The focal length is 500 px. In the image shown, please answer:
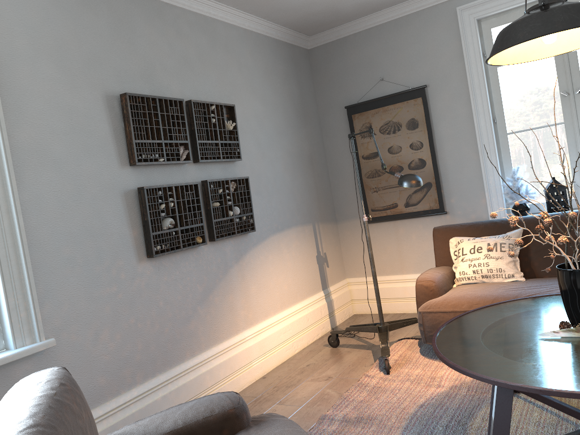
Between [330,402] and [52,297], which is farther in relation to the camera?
[330,402]

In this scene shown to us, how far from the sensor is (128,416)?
2.64 metres

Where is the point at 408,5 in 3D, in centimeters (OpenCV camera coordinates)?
(102, -180, 435)

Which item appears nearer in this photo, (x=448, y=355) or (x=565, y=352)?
(x=565, y=352)

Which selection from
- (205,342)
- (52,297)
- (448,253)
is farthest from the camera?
(448,253)

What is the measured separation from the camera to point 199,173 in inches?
134

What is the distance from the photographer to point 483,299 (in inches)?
122

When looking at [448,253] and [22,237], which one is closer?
[22,237]

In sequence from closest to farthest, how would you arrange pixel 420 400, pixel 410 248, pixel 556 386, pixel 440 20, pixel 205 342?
pixel 556 386
pixel 420 400
pixel 205 342
pixel 440 20
pixel 410 248

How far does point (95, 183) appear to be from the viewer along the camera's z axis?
2.70 m

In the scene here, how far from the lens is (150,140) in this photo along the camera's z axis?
298 cm

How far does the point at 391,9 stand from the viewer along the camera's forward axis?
4409 millimetres

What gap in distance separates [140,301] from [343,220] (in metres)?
2.55

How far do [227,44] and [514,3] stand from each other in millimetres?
2270

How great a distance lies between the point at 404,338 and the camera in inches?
150

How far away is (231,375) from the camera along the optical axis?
11.0ft

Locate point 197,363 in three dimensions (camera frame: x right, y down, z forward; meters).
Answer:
(-0.57, 0.93, 3.13)

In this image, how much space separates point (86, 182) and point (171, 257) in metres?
0.71

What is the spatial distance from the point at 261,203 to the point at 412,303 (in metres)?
1.77

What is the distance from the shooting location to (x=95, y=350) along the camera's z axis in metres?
2.57

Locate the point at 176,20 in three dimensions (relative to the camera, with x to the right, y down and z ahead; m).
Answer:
(-0.77, -1.31, 3.40)

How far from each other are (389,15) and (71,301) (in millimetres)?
3544

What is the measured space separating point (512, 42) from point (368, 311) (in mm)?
3365
